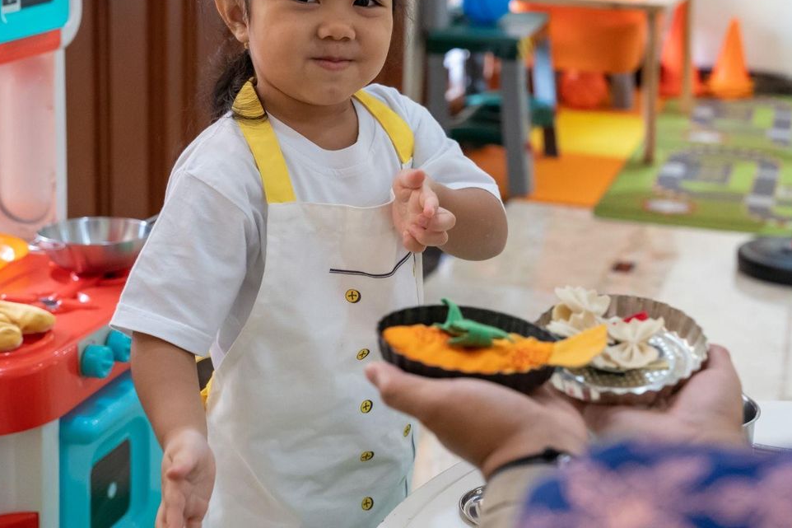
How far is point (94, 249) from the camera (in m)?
1.607
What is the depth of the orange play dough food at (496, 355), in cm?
87.6
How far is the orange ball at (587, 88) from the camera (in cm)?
575.0
